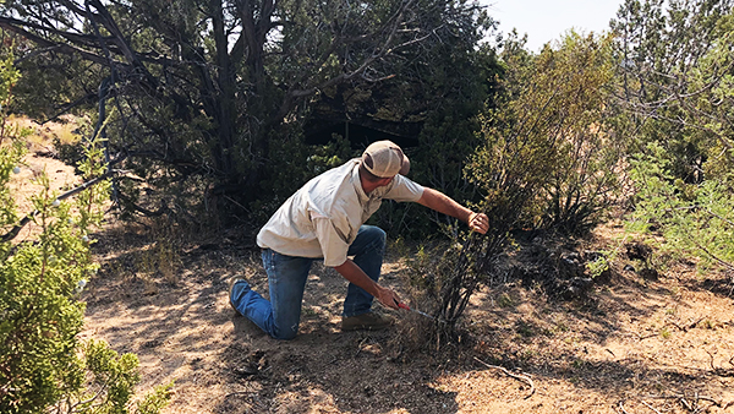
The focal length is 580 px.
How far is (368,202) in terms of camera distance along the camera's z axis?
347 centimetres

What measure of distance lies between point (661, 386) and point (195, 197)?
5.18m

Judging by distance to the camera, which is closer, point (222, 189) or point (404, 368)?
point (404, 368)

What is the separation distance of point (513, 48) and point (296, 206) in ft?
18.0

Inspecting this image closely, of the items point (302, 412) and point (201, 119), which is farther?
point (201, 119)

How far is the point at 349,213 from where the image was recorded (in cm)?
331

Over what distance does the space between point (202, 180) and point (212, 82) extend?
1095 millimetres

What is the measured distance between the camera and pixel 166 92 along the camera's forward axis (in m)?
6.32

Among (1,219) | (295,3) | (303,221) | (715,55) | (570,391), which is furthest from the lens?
(295,3)

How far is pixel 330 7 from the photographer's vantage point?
5.77m

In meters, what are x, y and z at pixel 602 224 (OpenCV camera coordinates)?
(2.57, 0.19, 6.21)

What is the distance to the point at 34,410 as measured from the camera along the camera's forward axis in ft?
5.69

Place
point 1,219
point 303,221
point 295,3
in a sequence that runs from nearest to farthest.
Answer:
1. point 1,219
2. point 303,221
3. point 295,3

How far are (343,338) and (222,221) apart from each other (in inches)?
126

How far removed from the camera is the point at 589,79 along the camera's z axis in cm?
456

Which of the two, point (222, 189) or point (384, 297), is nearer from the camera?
point (384, 297)

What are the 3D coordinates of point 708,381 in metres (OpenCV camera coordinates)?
(1.81, 0.92, 2.97)

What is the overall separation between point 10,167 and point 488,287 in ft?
12.0

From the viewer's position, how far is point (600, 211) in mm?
5738

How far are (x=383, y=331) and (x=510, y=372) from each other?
100 centimetres

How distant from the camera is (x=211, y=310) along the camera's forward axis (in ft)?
15.2

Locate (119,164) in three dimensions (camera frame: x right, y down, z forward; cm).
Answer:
(-268, -46, 639)

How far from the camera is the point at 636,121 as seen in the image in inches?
297
